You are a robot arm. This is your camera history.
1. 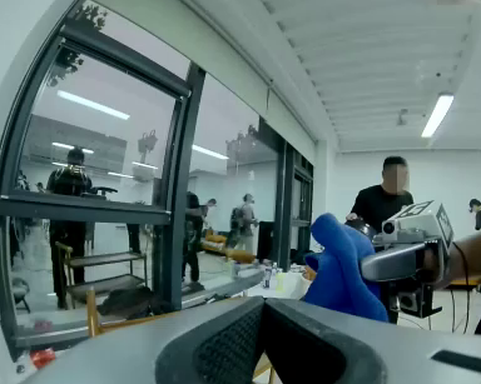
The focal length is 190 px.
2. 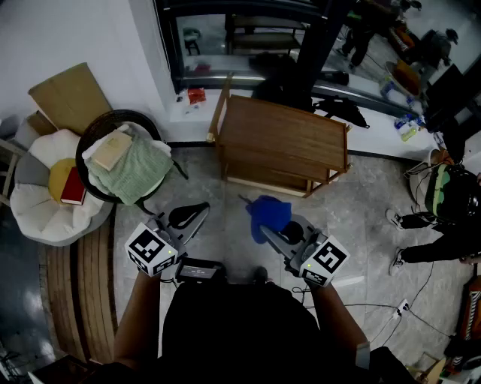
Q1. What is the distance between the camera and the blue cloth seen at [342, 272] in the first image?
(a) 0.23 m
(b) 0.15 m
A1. (b)

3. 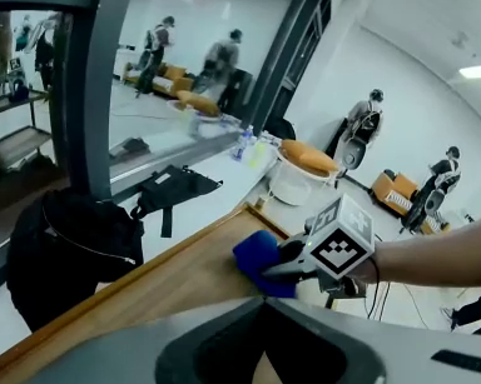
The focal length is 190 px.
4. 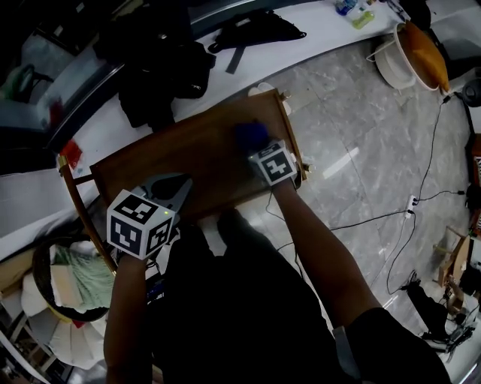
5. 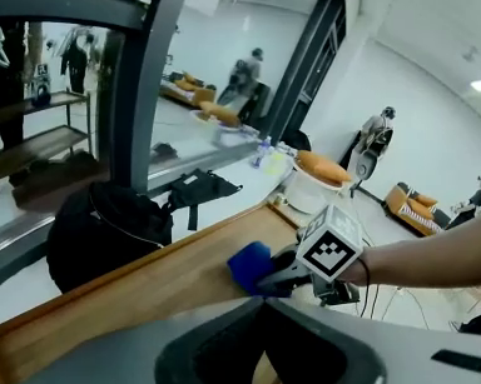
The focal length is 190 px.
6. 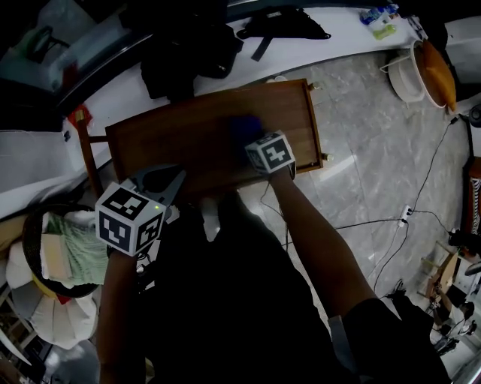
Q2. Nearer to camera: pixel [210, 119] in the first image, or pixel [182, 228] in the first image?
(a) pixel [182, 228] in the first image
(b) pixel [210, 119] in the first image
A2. (a)

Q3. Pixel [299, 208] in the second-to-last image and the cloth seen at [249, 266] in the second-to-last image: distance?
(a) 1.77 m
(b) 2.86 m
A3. (a)

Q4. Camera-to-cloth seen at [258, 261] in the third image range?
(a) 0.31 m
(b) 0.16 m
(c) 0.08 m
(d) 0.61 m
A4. (a)

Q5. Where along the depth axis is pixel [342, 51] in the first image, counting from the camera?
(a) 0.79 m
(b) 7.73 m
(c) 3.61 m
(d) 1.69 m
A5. (d)

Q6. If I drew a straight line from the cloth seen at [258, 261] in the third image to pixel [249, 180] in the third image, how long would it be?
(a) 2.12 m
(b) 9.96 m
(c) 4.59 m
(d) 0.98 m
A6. (d)

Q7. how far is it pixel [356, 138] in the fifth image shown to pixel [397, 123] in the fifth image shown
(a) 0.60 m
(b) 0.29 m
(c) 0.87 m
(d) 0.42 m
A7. (c)

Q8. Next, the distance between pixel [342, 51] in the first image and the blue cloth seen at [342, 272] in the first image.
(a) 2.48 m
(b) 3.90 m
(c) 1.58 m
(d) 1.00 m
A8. (a)

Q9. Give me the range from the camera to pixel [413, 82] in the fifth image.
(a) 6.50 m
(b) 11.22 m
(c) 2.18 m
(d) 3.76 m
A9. (c)

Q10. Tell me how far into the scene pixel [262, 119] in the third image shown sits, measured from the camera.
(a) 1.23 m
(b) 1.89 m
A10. (b)

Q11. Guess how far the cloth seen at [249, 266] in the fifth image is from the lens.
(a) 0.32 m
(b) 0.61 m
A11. (a)

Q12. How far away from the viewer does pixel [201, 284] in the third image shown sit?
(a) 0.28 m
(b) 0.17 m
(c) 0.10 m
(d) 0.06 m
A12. (a)

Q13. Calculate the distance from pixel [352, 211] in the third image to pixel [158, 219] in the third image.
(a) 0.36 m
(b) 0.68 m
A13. (b)

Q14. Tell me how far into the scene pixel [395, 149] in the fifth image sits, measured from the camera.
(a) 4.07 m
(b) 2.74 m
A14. (b)

